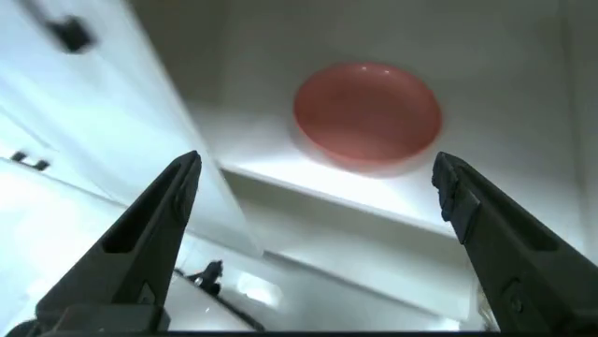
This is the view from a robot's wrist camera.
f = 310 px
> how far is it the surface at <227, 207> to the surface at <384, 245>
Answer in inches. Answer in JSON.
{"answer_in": 11.4}
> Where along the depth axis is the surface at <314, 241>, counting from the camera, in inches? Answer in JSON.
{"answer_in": 22.2}
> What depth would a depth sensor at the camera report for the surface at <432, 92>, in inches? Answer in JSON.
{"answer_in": 12.6}
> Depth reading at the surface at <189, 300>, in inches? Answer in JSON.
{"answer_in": 17.4}
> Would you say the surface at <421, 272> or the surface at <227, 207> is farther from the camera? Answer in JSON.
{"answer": "surface at <421, 272>"}
